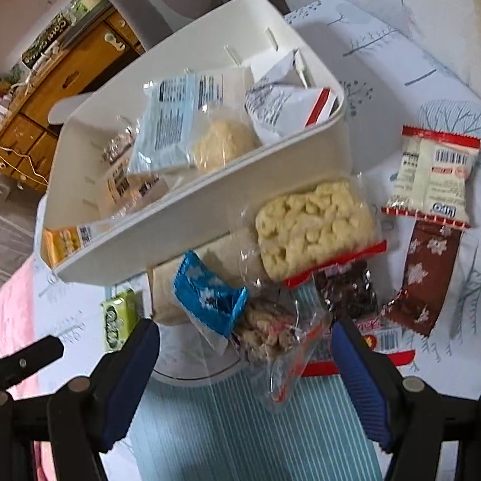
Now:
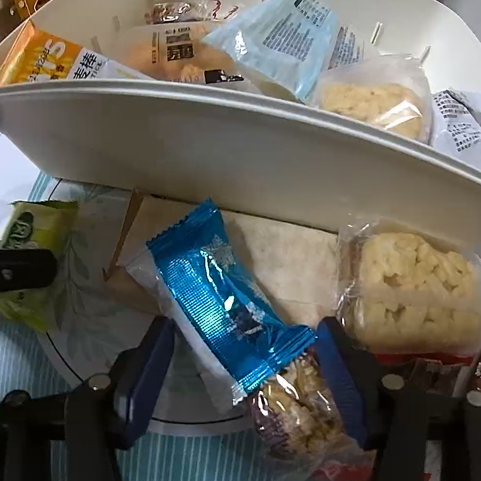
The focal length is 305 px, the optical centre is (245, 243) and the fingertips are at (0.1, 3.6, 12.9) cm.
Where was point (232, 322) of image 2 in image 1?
[209, 305]
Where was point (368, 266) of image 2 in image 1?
[257, 236]
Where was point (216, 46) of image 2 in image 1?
[135, 172]
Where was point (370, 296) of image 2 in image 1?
[263, 252]
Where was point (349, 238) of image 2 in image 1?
[247, 226]
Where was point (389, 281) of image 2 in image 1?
[270, 237]
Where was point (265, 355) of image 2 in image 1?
[228, 313]
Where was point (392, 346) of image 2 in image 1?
[290, 273]
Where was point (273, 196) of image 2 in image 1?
[202, 231]
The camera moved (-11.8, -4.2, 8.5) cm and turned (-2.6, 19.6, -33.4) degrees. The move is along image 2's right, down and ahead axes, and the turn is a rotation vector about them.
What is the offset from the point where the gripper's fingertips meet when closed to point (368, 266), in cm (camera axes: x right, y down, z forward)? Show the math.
Same point in image 1: (257, 236)
Lens distortion: small
With the camera's turn undone = (257, 236) rotated by (2.6, -19.6, 33.4) degrees = (162, 200)
Disparity in x = 162 - 368 = -206 px
Pixels from centre = 162 - 245 = -83 px
Depth = (focal length * move right - pixels from centre * move ahead) / disparity = (305 * (-11.8) - (-83) * 8.5) / (-206) = (-3599 - (-705.5)) / (-206) = -2893.5 / (-206) = 14.0 cm
Right of the camera ~ 5.9 cm
Down from the camera ~ 1.1 cm
From the fingertips = (right, down, depth) - fingertips = (5.9, 1.1, 14.0) - (0.1, 3.6, 12.9) = (5.8, -2.5, 1.1) cm
Is that point where the fingertips would close? no
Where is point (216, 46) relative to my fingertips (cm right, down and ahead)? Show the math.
Same point in image 1: (135, 172)
Lens distortion: large, but it mostly cancels out here
With the camera's turn undone = (135, 172) rotated by (2.6, -19.6, 33.4) degrees = (78, 52)
Disparity in x = 78 - 216 = -138 px
Pixels from centre = 78 - 245 = -167 px
Depth = (focal length * move right - pixels from centre * move ahead) / disparity = (305 * (-11.8) - (-167) * 8.5) / (-138) = (-3599 - (-1419.5)) / (-138) = -2179.5 / (-138) = 15.8 cm
Right of the camera ~ -1.8 cm
Down from the camera ~ -12.1 cm
From the fingertips = (right, down, depth) - fingertips = (-1.8, -12.1, 15.8) - (0.1, 3.6, 12.9) = (-1.9, -15.7, 2.9) cm
Is that point where the fingertips would close? no
